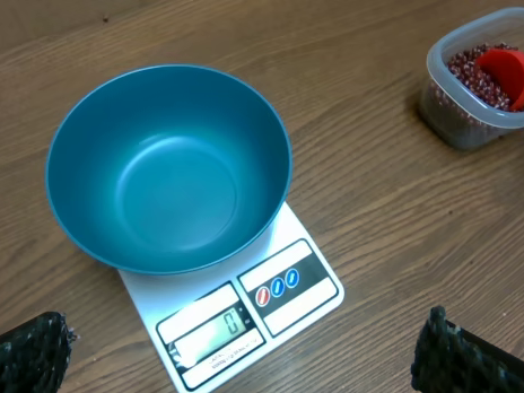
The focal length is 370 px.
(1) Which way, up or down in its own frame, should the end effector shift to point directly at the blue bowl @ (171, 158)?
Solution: You'd move down.
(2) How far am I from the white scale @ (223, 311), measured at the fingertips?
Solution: That's about 19.9 centimetres.
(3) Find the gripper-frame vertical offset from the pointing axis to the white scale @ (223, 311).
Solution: Move the gripper 13.0 centimetres down.
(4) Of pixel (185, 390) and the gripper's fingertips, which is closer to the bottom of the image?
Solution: Pixel (185, 390) is closer to the bottom edge than the gripper's fingertips.
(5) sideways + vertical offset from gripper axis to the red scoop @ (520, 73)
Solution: Move the gripper 25.1 centimetres right and 3.2 centimetres up.
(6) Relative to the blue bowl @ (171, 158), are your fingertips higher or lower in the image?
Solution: The fingertips are lower in the image.
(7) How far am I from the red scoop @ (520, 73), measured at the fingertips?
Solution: That's about 38.1 centimetres.
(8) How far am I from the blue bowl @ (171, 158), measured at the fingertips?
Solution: That's about 24.6 centimetres.
